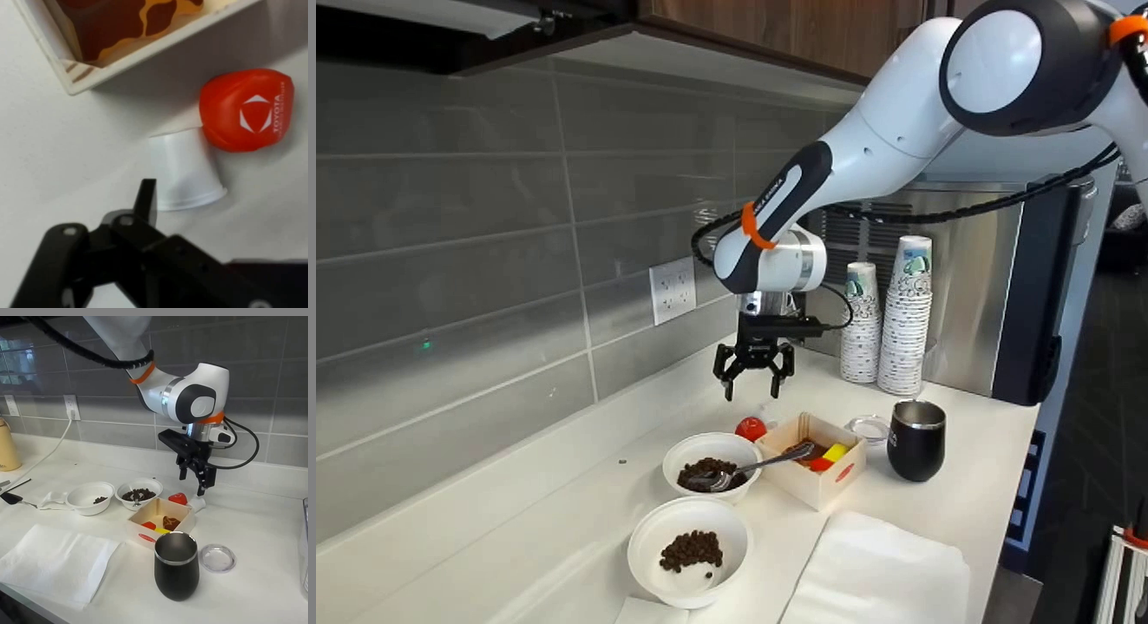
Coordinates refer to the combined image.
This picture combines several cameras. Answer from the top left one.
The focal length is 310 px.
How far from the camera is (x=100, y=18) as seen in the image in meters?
0.185

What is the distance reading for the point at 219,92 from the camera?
0.599 ft

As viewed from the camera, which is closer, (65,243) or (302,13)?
(65,243)

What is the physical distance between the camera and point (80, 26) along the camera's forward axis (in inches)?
7.32

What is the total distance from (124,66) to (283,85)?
0.091 m

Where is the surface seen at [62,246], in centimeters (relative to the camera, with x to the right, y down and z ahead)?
(-2.9, 2.9, 10.2)

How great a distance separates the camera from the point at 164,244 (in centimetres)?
9.4

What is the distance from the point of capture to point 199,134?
21.0 cm

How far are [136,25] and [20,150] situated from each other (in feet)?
0.365

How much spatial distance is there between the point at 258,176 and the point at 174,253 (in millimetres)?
162

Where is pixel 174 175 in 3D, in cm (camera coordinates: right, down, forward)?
(1.4, 1.5, 21.3)

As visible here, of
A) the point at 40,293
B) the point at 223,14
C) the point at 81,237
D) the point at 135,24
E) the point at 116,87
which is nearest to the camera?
the point at 40,293

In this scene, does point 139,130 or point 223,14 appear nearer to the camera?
point 223,14

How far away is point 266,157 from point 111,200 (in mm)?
119

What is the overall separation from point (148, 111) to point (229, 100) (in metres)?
0.061

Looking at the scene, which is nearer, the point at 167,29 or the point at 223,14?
the point at 223,14

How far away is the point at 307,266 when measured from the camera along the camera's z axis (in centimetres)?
9.1

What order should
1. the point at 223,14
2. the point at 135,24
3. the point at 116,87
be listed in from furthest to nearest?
1. the point at 116,87
2. the point at 135,24
3. the point at 223,14

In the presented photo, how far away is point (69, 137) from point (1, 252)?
9.9 centimetres

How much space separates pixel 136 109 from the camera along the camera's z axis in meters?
0.214

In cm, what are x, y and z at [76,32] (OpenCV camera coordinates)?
(-4.4, -7.1, 18.7)

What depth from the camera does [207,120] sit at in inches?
7.54

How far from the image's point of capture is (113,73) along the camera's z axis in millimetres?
147
